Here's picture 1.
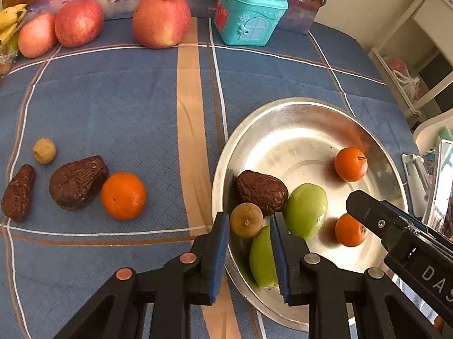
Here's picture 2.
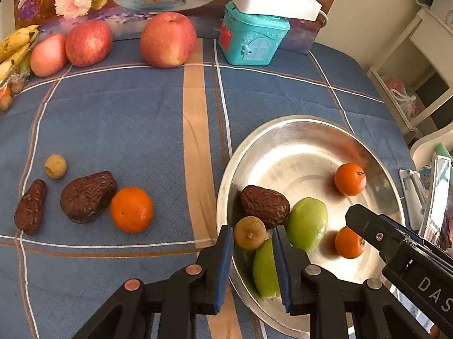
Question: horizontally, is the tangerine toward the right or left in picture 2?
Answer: left

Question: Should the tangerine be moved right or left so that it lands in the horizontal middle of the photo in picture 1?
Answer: right

